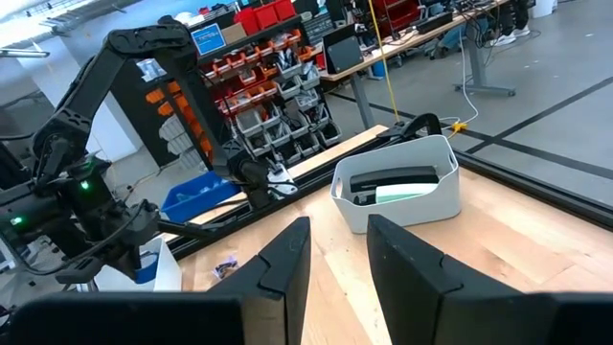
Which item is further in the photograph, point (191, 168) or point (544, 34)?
point (544, 34)

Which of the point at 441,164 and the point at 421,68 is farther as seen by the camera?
the point at 421,68

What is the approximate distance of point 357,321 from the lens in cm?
37.9

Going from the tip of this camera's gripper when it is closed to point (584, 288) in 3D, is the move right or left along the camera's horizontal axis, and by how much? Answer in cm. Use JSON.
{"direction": "right", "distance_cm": 27.0}

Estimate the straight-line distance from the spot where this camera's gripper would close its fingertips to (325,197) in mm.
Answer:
556

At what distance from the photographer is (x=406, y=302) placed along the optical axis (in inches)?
2.89

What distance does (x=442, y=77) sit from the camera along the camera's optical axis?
3.827m

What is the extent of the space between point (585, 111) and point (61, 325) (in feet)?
9.274

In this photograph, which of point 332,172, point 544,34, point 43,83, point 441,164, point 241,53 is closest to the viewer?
point 441,164

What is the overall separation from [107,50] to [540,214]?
0.668 metres

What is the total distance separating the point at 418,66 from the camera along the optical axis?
468.2 centimetres

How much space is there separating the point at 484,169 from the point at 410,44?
6.985 ft

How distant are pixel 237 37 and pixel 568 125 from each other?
231.1 centimetres

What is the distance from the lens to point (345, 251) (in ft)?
1.630

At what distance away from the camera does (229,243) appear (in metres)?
0.651

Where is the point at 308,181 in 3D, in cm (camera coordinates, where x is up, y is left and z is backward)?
(-1.6, -0.5, -72.2)

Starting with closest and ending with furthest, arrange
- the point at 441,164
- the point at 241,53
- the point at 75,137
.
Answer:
the point at 75,137 < the point at 441,164 < the point at 241,53

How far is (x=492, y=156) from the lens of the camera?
2.061 m

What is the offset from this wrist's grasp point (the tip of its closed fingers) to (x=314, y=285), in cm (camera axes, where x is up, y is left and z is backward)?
(-14.5, -0.1, -34.9)

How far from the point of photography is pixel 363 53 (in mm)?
2422

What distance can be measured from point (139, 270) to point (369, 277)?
395 mm

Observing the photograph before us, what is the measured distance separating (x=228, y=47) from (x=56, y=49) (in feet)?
11.461

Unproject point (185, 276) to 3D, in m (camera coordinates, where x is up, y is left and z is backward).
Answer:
(-0.201, 0.239, -0.607)

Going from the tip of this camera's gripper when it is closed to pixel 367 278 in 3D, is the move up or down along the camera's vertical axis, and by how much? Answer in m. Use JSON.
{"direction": "down", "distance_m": 0.126}

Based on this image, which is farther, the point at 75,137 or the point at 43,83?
the point at 43,83

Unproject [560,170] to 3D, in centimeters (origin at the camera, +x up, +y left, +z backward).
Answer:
(2.5, -140.3, -169.2)

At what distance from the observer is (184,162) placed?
2906 millimetres
